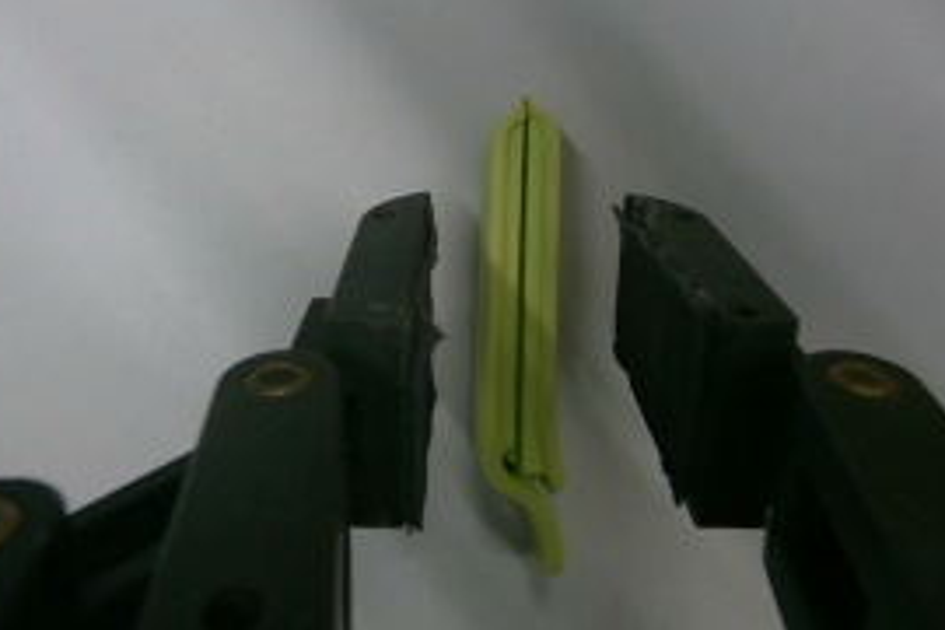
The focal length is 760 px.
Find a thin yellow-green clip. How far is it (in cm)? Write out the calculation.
Location: (519, 460)
Opposite edges: (514, 117), (522, 505)
Size in the image = √((522 - 514)² + (505 - 117)²) = 388 px
Actual size ≈ 5.6 cm
Distance = focal length × actual size / size in the image = 760 × 5.6 / 388 = 11.0 cm
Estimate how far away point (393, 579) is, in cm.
11.3
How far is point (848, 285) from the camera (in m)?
0.125
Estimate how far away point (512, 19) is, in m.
0.129
